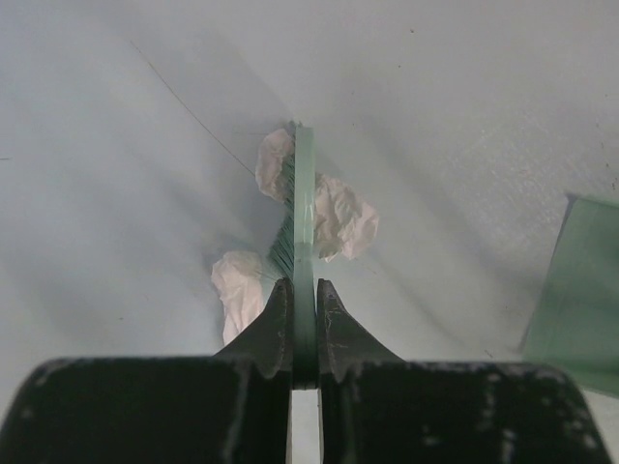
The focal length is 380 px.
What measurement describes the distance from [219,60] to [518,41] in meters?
0.214

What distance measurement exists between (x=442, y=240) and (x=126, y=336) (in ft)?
0.906

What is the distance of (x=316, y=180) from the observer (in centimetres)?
28.4

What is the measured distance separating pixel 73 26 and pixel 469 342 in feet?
1.286

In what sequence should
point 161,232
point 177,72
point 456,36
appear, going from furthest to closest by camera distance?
point 161,232
point 177,72
point 456,36

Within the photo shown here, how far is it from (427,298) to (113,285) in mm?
260

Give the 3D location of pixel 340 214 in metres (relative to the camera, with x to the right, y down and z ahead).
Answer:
(0.023, -0.015, 0.286)

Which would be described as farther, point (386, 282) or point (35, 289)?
point (35, 289)

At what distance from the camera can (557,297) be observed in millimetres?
289

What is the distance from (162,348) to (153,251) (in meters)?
0.085

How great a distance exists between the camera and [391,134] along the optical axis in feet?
0.919

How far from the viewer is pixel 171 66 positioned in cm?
28.6

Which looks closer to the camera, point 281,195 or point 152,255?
point 281,195

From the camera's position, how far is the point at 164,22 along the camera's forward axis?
281mm

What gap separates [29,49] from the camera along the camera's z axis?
29.2 cm

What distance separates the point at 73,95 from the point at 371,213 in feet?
0.820

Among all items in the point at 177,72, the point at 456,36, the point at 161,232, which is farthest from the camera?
the point at 161,232

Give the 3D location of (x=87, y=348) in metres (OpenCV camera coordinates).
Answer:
(-0.196, 0.101, 0.332)

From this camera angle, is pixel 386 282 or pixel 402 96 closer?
pixel 402 96

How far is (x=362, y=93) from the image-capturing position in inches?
10.91

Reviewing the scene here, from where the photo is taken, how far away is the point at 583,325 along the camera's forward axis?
0.954ft

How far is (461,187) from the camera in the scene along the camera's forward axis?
0.281 meters

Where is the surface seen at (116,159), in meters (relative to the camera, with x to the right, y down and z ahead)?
(-0.155, -0.059, 0.302)
